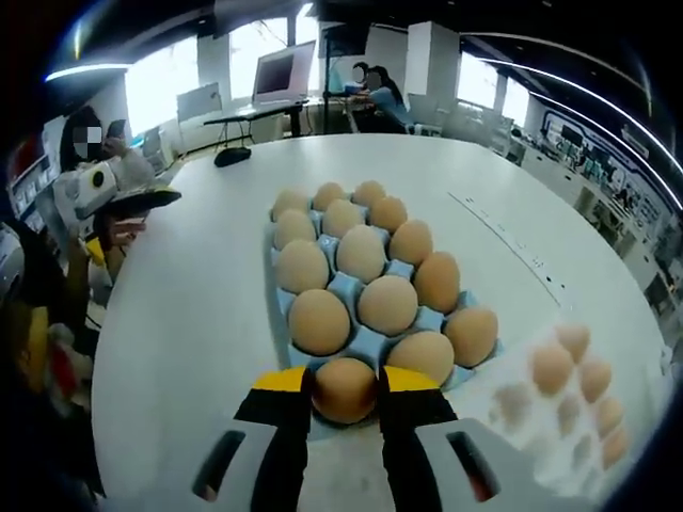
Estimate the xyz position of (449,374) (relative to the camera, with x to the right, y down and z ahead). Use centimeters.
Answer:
(6.5, 6.9, 11.7)

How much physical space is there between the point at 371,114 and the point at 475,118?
104.7 cm

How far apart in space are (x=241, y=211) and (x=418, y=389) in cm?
31.5

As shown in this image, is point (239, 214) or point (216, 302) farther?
point (239, 214)

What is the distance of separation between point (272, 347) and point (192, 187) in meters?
0.41

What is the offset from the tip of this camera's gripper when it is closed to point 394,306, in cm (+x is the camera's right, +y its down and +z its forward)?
(1.9, -2.9, 0.7)

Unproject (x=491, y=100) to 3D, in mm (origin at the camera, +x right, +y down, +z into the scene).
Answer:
(3901, -4341, 3827)

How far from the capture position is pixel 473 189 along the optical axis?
1.295 ft

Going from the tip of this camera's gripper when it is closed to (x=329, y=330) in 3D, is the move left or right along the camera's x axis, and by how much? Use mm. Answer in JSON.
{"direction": "left", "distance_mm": 20}

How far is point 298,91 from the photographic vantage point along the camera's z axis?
23.42 inches

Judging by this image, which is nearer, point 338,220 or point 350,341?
point 350,341

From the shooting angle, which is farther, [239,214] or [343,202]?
[239,214]

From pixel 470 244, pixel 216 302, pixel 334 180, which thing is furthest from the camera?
pixel 334 180

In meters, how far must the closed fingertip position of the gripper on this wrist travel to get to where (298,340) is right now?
0.04

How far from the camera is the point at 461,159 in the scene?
54.7 cm

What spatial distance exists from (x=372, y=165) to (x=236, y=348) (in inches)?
16.27

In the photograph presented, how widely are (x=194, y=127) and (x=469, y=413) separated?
195.31 inches

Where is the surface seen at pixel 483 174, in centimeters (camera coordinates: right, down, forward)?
(36.7, -23.6, 47.9)

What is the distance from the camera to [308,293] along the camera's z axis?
135 mm

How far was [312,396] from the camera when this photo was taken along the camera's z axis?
0.352 ft

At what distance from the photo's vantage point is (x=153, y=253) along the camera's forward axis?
0.24 m

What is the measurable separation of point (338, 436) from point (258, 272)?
17.5cm

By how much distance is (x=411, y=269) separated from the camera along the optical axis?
17.2 cm

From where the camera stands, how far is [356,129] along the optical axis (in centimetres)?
196.2

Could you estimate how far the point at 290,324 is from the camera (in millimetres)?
134

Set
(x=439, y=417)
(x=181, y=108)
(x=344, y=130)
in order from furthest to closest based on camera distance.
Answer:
1. (x=181, y=108)
2. (x=344, y=130)
3. (x=439, y=417)

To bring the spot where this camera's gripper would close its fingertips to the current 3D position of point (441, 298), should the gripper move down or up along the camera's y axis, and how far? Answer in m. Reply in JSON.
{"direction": "up", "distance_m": 0.030}
